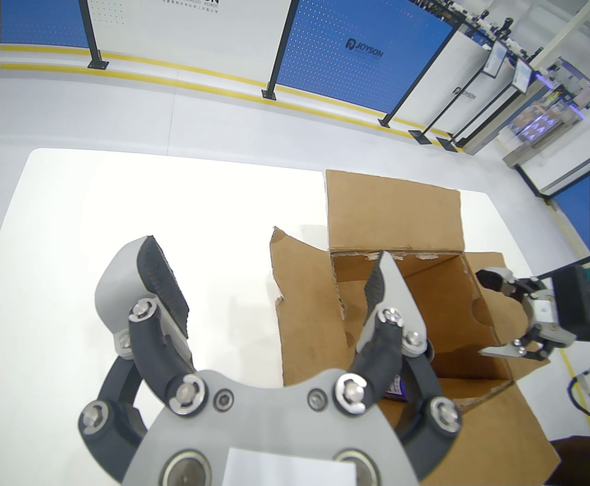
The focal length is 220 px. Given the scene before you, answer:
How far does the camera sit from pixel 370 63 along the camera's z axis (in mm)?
2021

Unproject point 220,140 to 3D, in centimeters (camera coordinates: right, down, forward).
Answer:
(-45.1, -81.0, 167.7)

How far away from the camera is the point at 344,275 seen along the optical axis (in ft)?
1.44

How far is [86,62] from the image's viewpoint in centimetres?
161.7

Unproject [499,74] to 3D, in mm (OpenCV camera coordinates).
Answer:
(2476, -1923, 2185)

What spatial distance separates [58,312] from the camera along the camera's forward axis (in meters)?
0.31

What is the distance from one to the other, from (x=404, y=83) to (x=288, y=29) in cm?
135.8

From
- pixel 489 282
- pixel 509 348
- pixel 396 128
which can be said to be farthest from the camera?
pixel 396 128

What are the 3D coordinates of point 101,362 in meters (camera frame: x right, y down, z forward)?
(-0.257, 0.169, 0.301)

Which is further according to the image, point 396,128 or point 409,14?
point 396,128

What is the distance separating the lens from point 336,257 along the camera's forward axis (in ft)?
1.09

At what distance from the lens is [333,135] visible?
2182 millimetres

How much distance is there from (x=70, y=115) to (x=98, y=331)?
1.87m

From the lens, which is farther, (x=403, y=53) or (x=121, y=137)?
(x=403, y=53)

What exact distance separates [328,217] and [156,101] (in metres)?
2.02

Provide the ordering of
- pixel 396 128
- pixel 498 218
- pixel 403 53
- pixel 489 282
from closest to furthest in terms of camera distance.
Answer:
pixel 489 282
pixel 498 218
pixel 403 53
pixel 396 128

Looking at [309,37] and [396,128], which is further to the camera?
[396,128]

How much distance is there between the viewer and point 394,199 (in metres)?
0.36

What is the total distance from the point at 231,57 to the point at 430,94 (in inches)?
87.17

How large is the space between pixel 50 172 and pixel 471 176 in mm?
3905

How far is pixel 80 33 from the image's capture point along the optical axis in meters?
1.46

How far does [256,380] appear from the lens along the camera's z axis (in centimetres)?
35.5

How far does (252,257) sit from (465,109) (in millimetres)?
3653
